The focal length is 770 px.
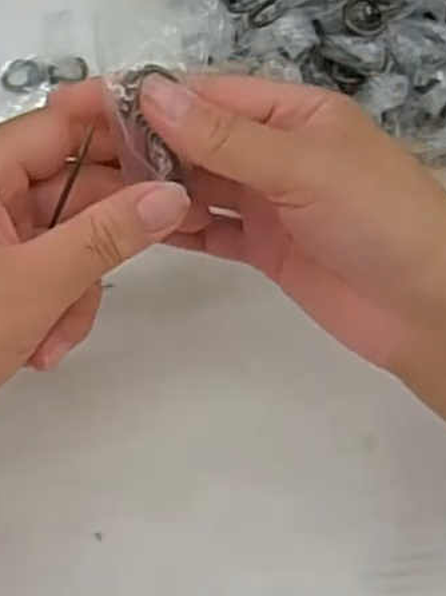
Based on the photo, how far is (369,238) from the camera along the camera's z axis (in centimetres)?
25.1

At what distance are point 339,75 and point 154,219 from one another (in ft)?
0.587

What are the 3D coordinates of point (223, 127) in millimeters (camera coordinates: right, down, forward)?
(0, -60, 270)

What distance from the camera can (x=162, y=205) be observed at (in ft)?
0.883

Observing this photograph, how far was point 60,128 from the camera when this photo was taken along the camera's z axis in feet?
0.920

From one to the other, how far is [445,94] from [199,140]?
0.178m

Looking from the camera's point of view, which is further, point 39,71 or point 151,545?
point 39,71

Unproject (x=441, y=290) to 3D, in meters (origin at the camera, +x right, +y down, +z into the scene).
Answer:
(0.069, -0.003, 0.250)

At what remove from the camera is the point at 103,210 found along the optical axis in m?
0.265

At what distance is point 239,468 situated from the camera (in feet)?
1.084

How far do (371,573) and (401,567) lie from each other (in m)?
0.012

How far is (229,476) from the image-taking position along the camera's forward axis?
0.330 m

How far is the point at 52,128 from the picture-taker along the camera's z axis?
0.279 m

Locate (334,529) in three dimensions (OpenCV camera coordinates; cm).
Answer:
(4.5, 9.4, 32.0)

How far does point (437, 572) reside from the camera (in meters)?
0.312

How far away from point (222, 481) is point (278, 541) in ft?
0.108

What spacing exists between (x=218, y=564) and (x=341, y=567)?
0.161 feet

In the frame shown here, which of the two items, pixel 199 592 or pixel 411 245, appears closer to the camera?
pixel 411 245

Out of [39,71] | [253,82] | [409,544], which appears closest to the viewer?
[253,82]

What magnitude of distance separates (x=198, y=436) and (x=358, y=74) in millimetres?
200

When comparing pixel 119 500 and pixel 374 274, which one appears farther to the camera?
pixel 119 500

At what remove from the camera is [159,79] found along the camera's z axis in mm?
271

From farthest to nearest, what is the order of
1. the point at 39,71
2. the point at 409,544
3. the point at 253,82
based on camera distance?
1. the point at 39,71
2. the point at 409,544
3. the point at 253,82
